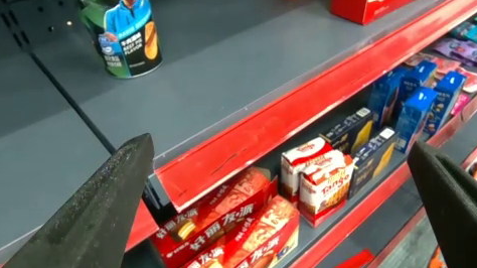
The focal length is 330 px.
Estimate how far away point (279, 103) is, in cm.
32.4
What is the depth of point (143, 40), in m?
0.326
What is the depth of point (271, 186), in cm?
64.2
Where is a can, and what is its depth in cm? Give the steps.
Pixel: (115, 5)
Endpoints: (91, 33), (151, 12)
Apparent size = sqrt((151 - 91)^2 + (33 - 12)^2) = 64 px
Actual size ≈ 5.8 cm
Depth = focal length * actual size / apparent size = 330 * 5.8 / 64 = 29.9 cm
